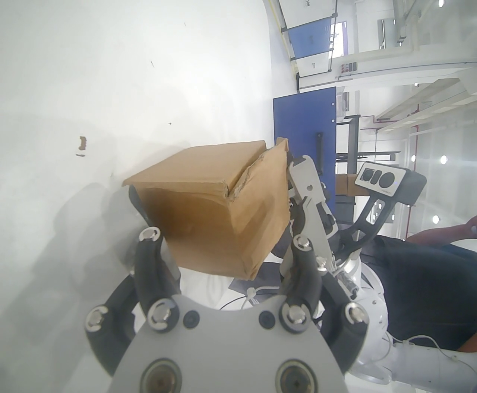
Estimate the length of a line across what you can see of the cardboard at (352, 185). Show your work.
Actual size ≈ 8.7 cm
Edge pixels: (352, 174), (352, 195)
Size in the image = 195 - 174 = 21 px
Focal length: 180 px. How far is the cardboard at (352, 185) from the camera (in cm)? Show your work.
Distance from the camera = focal length * actual size / size in the image = 180 * 8.7 / 21 = 74.6 cm
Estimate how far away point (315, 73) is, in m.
5.00
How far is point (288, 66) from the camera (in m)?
4.25
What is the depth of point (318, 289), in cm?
7.5
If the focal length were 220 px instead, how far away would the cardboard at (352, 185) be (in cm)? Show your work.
Distance from the camera = focal length * actual size / size in the image = 220 * 8.7 / 21 = 91.1 cm
